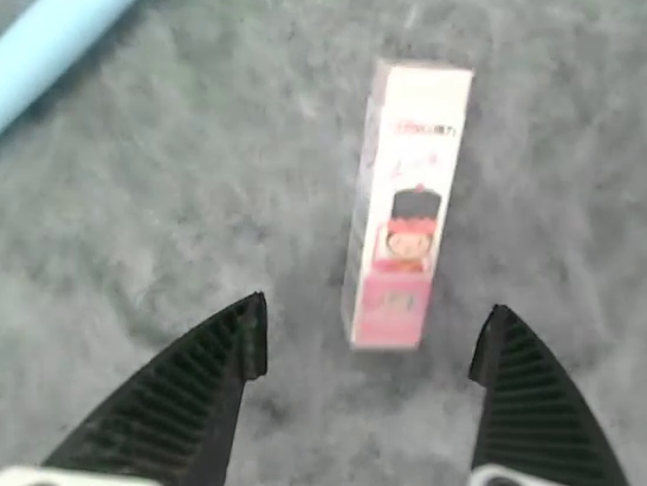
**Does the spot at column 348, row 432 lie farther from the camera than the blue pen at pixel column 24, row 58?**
Yes

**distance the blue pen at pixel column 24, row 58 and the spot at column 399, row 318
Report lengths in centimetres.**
9.0 cm

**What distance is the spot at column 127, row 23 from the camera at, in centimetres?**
10.2 cm

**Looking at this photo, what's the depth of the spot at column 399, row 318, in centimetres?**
11.8 cm

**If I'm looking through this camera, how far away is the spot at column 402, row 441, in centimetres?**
14.9 cm

